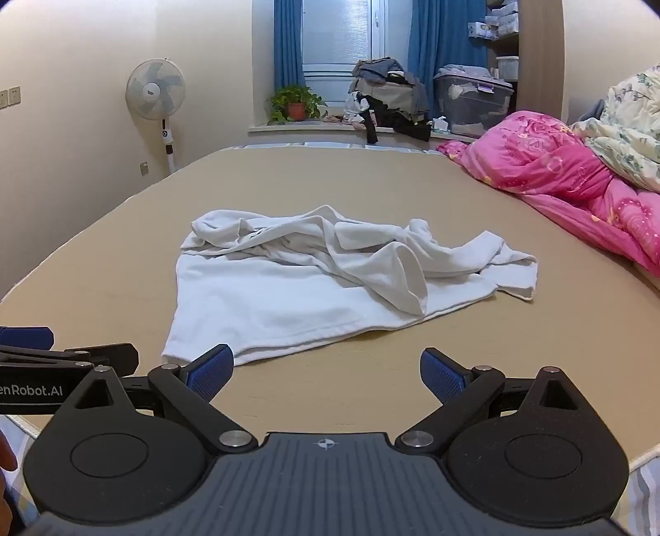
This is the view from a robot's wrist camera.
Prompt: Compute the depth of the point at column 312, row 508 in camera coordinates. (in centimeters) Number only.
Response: 4.0

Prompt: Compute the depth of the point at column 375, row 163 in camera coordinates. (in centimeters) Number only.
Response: 118.4

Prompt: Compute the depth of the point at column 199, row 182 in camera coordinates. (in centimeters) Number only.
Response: 95.9

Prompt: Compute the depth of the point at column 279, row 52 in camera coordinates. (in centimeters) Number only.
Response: 209.5

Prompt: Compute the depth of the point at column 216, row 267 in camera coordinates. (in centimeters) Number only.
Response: 46.5

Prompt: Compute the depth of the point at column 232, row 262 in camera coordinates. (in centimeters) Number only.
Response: 47.5

